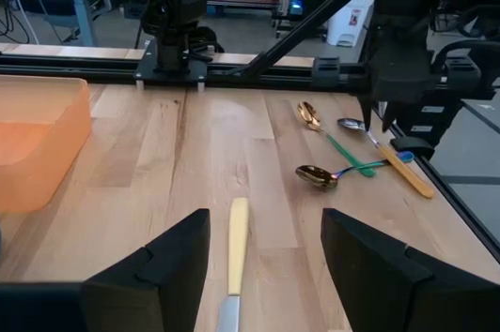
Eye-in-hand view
Input: 60mm forward along the gripper axis — would that still leave it short of the knife?
Output: Yes.
Input: From the wrist camera, does the knife show up left or right of the gripper?
Output: Left.
Input: up or down in the picture so the gripper points at the knife
Output: Down.
